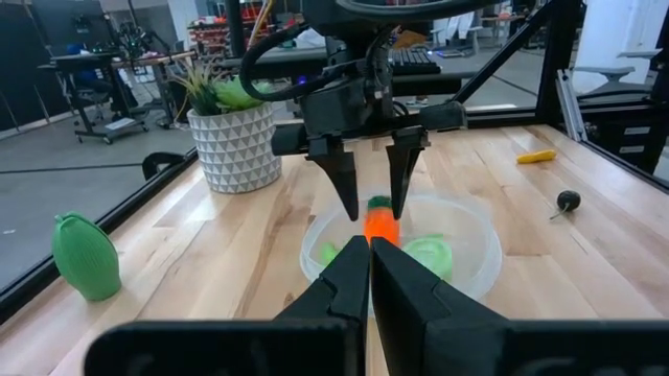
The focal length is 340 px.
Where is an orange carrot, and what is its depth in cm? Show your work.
Position in the image: (382, 226)
Opposite edges: (365, 221), (397, 221)
Apparent size = 397 - 365 = 32 px
Real size: about 3.3 cm
Distance = focal length * real size / apparent size = 340 * 3.3 / 32 = 35.1 cm
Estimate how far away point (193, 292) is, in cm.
34.3
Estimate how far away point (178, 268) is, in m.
0.38
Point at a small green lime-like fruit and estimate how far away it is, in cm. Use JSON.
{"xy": [431, 251], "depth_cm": 32.4}
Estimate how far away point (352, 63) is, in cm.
27.7
